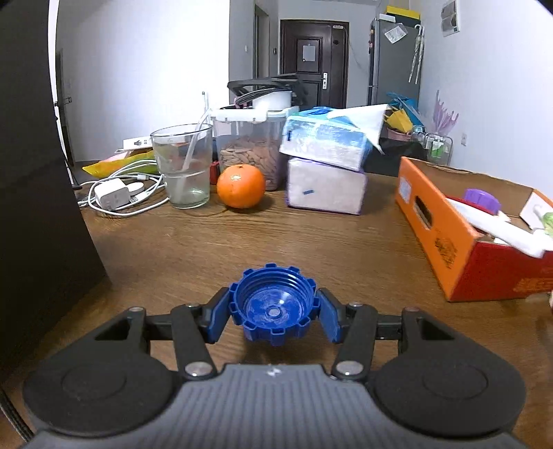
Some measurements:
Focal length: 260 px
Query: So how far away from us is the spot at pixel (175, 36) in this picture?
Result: 1.99 m
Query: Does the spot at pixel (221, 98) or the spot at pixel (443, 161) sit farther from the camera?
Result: The spot at pixel (221, 98)
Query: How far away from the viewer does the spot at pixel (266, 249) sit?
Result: 0.27 m
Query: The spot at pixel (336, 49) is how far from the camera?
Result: 3.55 m
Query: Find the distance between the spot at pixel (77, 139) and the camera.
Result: 2.86 m
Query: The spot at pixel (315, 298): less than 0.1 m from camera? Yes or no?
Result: No
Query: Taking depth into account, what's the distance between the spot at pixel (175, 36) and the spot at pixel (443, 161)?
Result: 2.81 m
